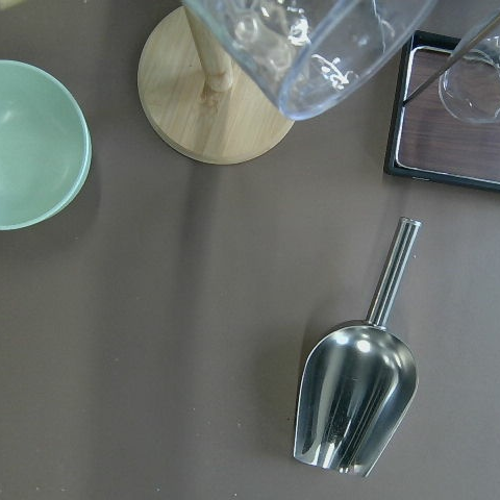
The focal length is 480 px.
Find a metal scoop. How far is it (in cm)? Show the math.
Location: (359, 372)
Edge pixels: (337, 470), (400, 219)
Size in the image = sqrt((400 - 337)**2 + (470 - 219)**2) = 259 px
Actual size ~ 23.3 cm
Distance from the camera = focal length * actual size / size in the image = 480 * 23.3 / 259 = 43.2 cm
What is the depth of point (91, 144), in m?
0.39
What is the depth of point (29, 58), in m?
0.43
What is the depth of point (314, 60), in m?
0.17
